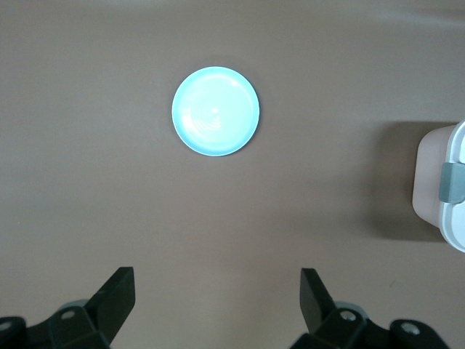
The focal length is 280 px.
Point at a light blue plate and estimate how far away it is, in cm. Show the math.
Position in the image: (216, 111)
Edges: (171, 111), (259, 111)
Apparent size = 259 - 171 = 88 px
Actual size ≈ 18.7 cm
Distance from the camera = focal length × actual size / apparent size = 280 × 18.7 / 88 = 59.5 cm
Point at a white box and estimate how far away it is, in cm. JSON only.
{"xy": [443, 185], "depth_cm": 45.6}
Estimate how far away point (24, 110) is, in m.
0.635
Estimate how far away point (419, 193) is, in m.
0.567
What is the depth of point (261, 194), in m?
0.625
